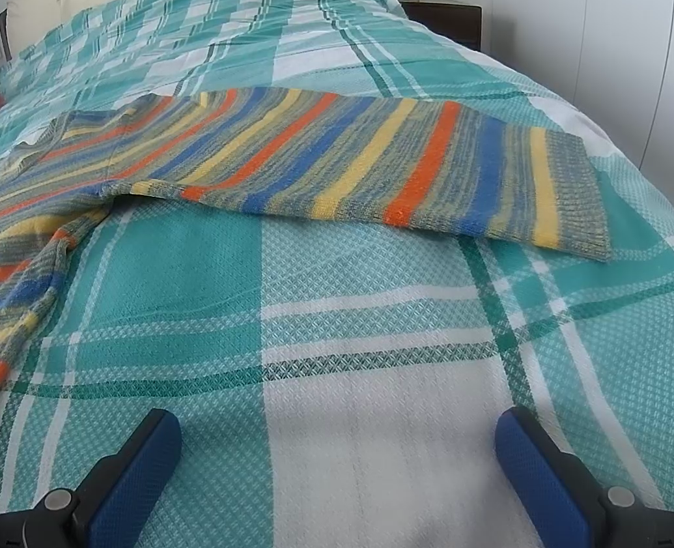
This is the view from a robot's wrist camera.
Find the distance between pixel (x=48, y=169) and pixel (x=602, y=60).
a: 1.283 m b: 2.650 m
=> a
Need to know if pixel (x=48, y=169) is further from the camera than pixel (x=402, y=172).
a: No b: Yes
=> b
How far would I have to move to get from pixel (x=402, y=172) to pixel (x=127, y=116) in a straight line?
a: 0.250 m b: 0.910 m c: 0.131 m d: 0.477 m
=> a
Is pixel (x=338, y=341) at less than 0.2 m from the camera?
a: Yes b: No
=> a
